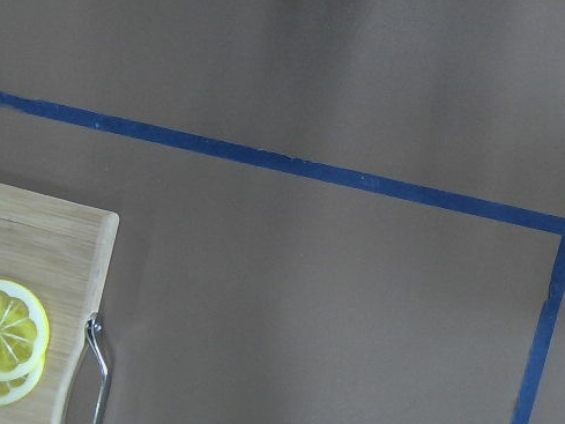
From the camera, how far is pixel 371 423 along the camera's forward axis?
31.9 centimetres

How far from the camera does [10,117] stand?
1.066ft

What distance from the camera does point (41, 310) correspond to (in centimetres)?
30.5

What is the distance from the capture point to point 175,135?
0.321m

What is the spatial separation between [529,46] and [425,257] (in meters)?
0.134

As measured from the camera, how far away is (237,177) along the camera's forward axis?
0.320 metres

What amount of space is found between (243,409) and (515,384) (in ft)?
0.540

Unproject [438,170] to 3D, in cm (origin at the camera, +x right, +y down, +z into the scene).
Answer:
(9.1, -2.4, 31.4)

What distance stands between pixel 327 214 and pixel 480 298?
0.103 m

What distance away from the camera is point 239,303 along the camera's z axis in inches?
12.65

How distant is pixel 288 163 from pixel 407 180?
2.78 inches

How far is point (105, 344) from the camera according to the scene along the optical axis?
1.068ft

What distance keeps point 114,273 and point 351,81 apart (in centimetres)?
18.2

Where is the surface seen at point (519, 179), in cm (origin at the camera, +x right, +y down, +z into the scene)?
(13.8, -1.9, 31.1)

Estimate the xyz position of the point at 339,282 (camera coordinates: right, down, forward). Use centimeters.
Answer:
(3.4, 4.2, 31.8)

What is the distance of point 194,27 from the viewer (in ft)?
1.045

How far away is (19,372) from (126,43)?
0.663 feet

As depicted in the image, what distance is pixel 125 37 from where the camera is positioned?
0.321 meters
